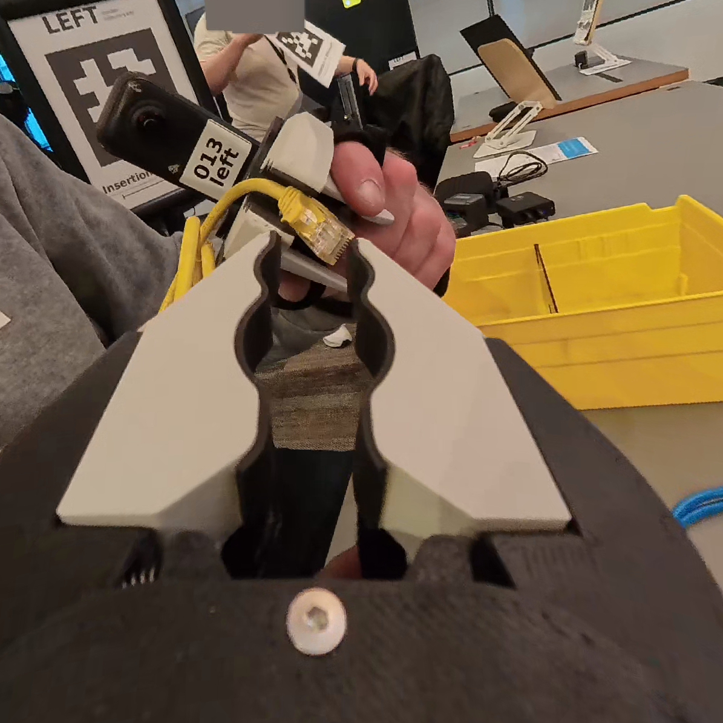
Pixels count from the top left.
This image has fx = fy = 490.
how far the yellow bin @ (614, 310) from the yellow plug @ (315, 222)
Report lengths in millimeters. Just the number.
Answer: 300
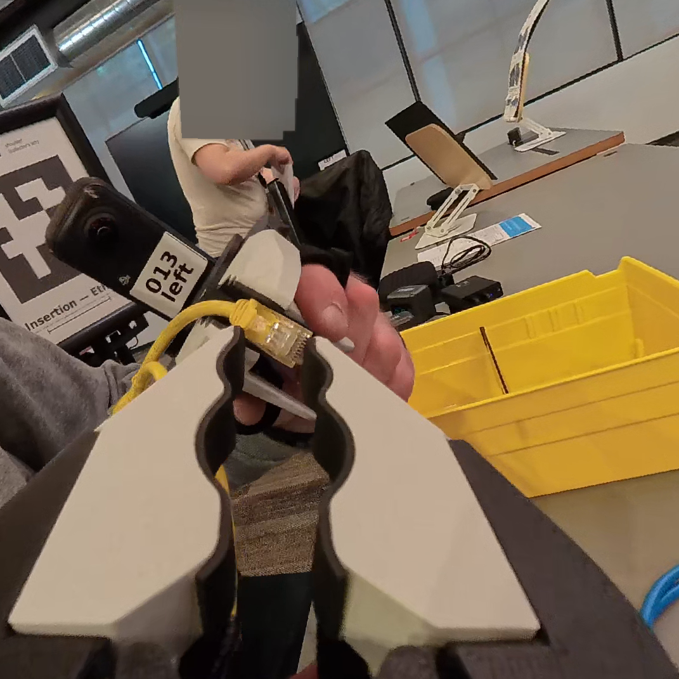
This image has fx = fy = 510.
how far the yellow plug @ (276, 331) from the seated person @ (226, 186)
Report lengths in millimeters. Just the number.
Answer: 1707
